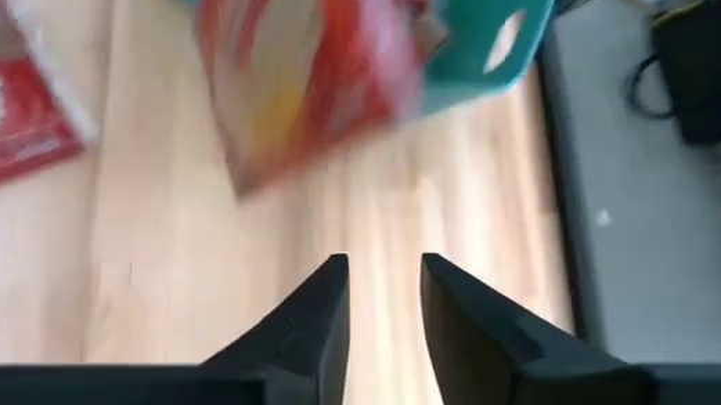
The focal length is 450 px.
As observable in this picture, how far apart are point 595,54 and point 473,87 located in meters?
1.99

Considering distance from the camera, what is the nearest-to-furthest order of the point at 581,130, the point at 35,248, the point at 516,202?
the point at 35,248
the point at 516,202
the point at 581,130

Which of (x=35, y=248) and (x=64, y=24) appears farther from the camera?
(x=64, y=24)

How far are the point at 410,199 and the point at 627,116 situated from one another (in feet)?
6.36

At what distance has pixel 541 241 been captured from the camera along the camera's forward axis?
416mm

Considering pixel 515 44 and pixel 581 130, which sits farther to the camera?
pixel 581 130

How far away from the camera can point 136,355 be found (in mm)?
254

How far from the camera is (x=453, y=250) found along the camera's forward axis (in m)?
0.37

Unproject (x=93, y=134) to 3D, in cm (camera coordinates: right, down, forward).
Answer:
(-16.4, -4.2, 26.7)

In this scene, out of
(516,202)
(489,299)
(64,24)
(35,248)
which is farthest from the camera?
(516,202)

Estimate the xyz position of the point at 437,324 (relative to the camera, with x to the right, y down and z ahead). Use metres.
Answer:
(0.016, 0.025, 0.092)

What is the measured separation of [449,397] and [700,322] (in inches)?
89.29

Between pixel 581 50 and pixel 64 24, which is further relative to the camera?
pixel 581 50

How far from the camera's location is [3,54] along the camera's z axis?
0.798ft

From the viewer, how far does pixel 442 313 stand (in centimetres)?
8.9

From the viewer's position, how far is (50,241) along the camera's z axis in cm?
24.7

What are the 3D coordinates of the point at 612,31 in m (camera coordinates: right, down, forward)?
(1.130, -0.771, 2.013)

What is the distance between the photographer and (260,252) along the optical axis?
0.979ft

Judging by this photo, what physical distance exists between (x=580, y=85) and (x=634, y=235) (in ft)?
2.08

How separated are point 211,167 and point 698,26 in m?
2.34

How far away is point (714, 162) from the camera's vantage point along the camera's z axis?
215.0cm

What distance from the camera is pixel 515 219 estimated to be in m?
0.41

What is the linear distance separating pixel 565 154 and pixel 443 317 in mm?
395
